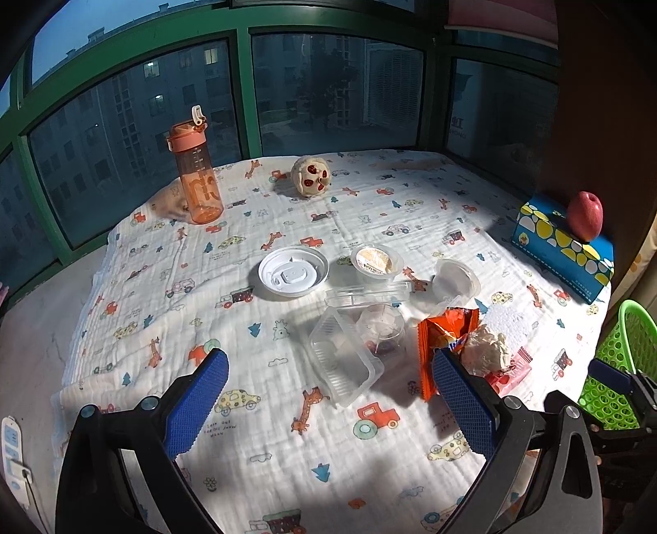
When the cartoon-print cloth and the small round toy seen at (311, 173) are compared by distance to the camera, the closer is the cartoon-print cloth.
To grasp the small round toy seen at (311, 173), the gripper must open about 3 inches.
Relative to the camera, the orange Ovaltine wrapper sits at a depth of 8 inches.
